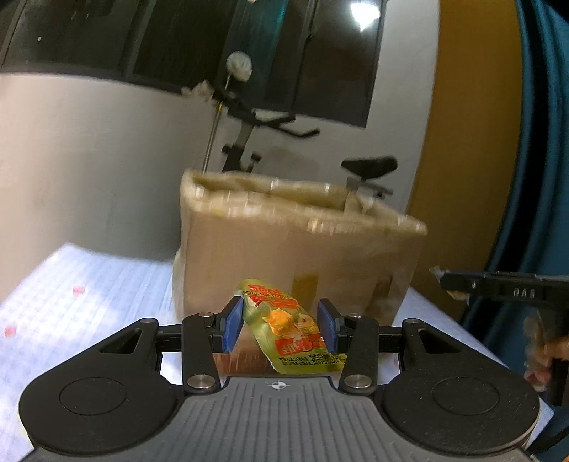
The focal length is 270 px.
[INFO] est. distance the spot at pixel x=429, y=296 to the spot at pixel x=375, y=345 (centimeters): 83.1
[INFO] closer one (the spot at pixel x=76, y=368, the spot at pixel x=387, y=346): spot at pixel x=76, y=368
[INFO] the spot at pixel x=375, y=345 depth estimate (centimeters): 7.7
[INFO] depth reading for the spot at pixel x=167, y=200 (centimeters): 143.3
